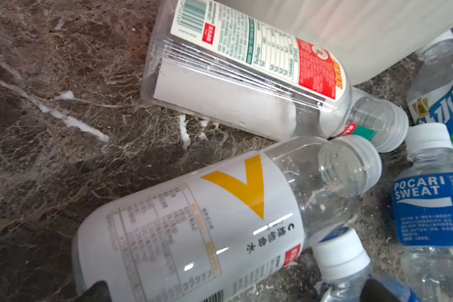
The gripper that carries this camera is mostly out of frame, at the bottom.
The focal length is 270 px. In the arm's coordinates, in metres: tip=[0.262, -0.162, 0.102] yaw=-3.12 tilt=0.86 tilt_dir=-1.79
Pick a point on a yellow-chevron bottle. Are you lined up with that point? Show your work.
Yellow-chevron bottle: pixel (190, 238)
Where the gripper would land, going straight down: (213, 286)
Offset right in the image ≈ -0.013 m
Offset up in the image ≈ 0.018 m
Image right, in the arm's axes = (cos(yaw), sin(yaw)) = (cos(-3.12), sin(-3.12)) = (-1.000, -0.022)
Image up, in the arm's axes = (-sin(yaw), cos(yaw)) = (0.022, -1.000)
Move = offset right · image right + offset up · image up = -0.013 · (-1.000, -0.022) + 0.018 · (0.022, -1.000) = (0.013, -0.018) m
Target = tip + move = (0.262, -0.162) + (0.013, -0.018) = (0.275, -0.180) m
Distance to move = √(0.013² + (-0.018)²) = 0.022 m
Lined up (within 0.02 m)? 0.022 ≥ 0.02, so no
